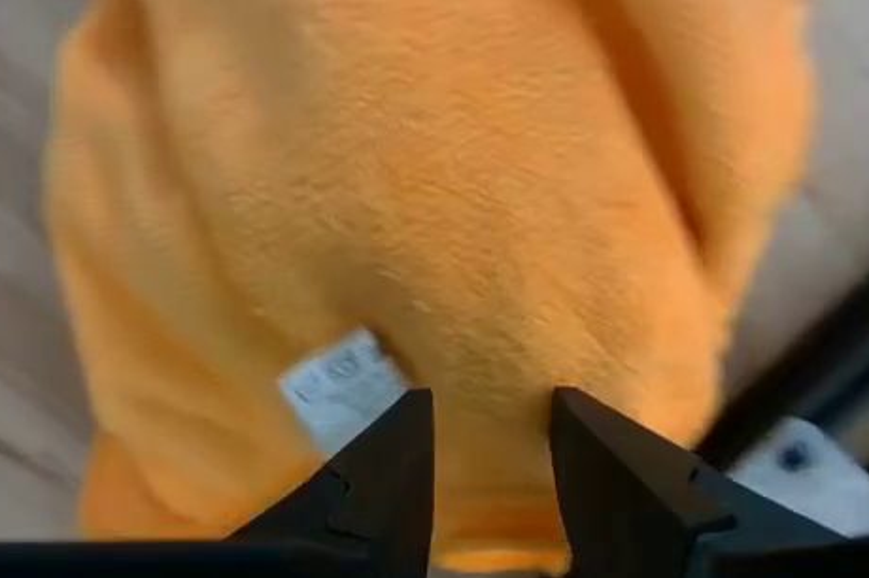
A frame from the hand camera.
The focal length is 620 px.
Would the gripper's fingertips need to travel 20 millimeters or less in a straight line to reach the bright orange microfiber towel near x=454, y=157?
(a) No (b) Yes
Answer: (a)
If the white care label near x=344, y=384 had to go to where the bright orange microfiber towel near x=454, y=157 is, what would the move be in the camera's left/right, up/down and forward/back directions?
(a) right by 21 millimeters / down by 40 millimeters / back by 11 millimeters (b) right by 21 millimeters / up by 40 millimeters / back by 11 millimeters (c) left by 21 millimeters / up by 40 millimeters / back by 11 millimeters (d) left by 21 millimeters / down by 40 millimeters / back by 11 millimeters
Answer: (b)
